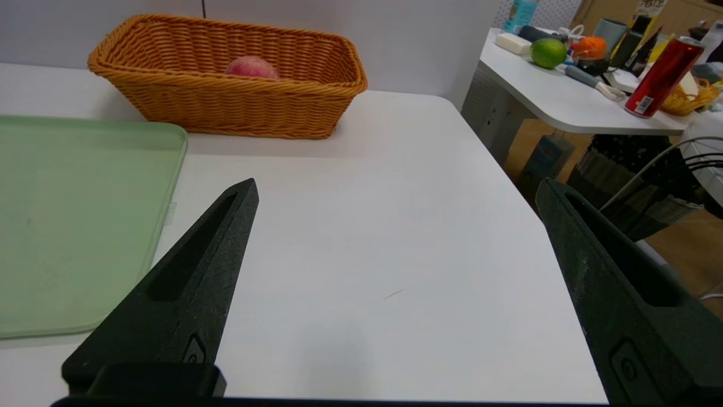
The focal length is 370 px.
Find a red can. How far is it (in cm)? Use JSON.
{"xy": [658, 77], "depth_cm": 70.2}
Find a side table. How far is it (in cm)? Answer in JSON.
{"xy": [564, 101], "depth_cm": 73.7}
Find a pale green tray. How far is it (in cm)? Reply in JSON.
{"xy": [68, 214], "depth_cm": 32.1}
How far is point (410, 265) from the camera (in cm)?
34.3
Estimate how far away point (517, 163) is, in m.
1.927
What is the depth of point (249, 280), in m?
0.303
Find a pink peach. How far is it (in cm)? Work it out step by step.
Location: (252, 67)
Edges: (229, 64), (274, 68)
Span in pixels = √((274 − 229)² + (68 − 64)²) = 45 px
Actual span ≈ 5.2 cm
Distance from the camera = focal length × actual span / span in pixels = 370 × 5.2 / 45 = 42.8 cm
